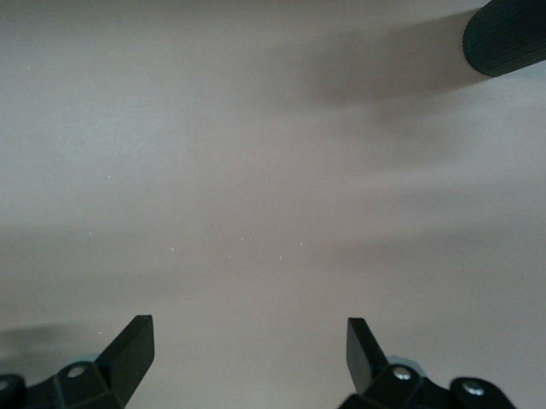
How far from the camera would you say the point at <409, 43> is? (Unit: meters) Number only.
0.45
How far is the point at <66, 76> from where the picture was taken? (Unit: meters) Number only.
0.47
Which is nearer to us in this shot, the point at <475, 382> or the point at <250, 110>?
point at <475, 382>
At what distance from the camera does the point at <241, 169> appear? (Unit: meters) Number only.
0.49
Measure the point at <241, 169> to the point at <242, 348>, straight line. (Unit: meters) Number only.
0.29
